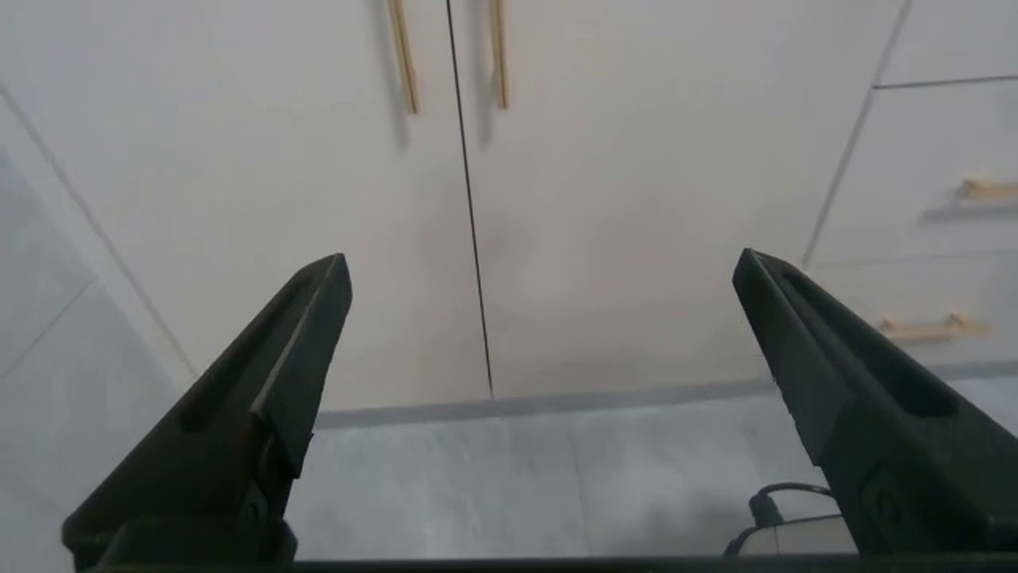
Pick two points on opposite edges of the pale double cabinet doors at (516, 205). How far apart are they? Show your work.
Actual size ≈ 80.4 cm
Endpoints: (83, 205), (821, 205)
Size in the image = 821 - 83 = 738 px
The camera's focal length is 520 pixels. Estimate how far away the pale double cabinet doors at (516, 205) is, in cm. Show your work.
Distance = focal length * actual size / size in the image = 520 * 80.4 / 738 = 56.7 cm
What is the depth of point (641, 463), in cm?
82.0
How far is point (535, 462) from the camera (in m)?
0.833
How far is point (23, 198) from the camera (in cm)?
48.1
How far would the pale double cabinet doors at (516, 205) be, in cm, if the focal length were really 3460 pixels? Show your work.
Distance = focal length * actual size / size in the image = 3460 * 80.4 / 738 = 376.9 cm
